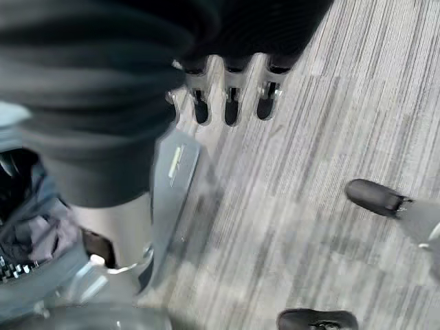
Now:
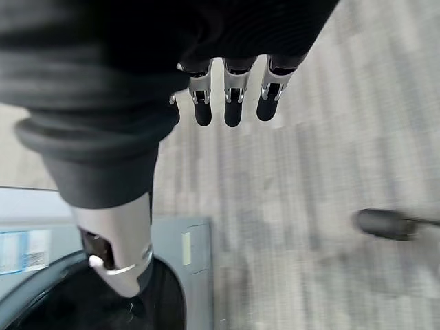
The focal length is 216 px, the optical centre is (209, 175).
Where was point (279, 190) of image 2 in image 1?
[285, 136]
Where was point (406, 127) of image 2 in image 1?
[437, 116]
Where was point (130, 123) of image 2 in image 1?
on the gripper
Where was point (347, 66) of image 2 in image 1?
[412, 31]
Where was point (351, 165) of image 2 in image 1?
[368, 134]
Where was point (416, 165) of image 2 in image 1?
[428, 155]
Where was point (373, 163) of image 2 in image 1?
[389, 140]
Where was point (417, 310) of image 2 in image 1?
[364, 279]
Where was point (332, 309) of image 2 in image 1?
[287, 256]
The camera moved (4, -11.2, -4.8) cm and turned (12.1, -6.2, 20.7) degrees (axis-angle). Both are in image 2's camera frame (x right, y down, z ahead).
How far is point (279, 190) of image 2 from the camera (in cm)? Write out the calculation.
Same point in image 1: (285, 136)
Lens distortion: small
Without the rotation = (285, 136) rotated by (-12.1, 6.2, -20.7) degrees = (298, 152)
Shift in y = 152 - 190 = -38 px
Pixels from centre = 152 - 175 = -23 px
Depth = (focal length · move down - pixels from centre · move ahead) / shift = (216 · (-11.2) - (-23) · (-4.8)) / (-38) = (-2419.2 - 110.4) / (-38) = -2529.6 / (-38) = 66.6 cm
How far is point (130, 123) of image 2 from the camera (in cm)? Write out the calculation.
Same point in image 1: it moves with the camera, so can't triangulate
Depth ≈ 5.3 cm
